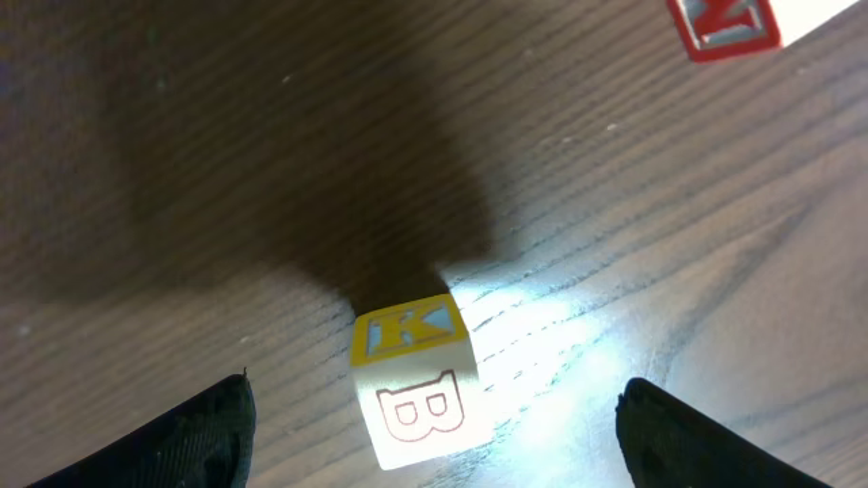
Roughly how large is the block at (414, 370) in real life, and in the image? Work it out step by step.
Physical span ≈ 4.1 cm
Opposite edges: (396, 305), (438, 455)
Span in pixels = √((438 − 396)² + (455 − 305)²) = 156 px
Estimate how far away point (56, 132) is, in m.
0.110
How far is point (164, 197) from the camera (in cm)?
11.7
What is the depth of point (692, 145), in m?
0.130
